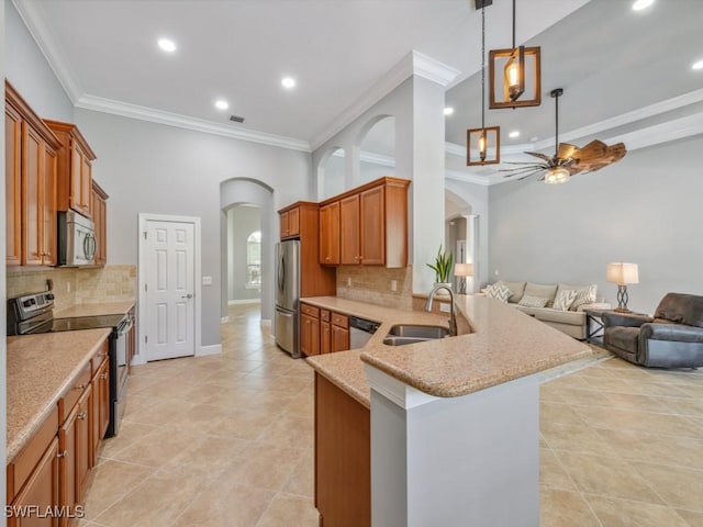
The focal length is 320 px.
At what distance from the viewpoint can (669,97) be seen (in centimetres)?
464

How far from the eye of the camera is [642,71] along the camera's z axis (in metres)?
3.99

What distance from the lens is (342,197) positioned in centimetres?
432

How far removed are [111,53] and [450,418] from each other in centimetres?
460

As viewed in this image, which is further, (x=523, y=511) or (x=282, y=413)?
(x=282, y=413)

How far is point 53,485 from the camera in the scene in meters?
1.36

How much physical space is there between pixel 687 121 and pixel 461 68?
12.9 feet

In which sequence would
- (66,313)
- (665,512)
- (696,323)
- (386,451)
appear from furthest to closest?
(696,323), (66,313), (665,512), (386,451)

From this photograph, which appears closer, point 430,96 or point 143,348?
point 430,96

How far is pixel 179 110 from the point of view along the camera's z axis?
456 centimetres

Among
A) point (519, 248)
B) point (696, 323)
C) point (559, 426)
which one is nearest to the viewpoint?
point (559, 426)

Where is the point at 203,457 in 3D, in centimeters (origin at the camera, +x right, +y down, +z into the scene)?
(-108, 142, 234)

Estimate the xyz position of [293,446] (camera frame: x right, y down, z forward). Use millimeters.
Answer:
(-447, 1417, 2465)

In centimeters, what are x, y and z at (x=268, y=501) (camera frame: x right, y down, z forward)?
(-50, 144, 192)

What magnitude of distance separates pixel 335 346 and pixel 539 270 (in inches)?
209

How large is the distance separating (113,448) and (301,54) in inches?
158

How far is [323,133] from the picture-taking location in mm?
5293

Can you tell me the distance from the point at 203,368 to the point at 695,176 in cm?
771

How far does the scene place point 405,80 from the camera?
3.64 m

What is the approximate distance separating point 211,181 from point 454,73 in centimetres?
376

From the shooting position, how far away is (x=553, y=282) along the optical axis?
663 cm

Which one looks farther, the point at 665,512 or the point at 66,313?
the point at 66,313

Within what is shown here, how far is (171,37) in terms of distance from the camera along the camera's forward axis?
3.15 metres
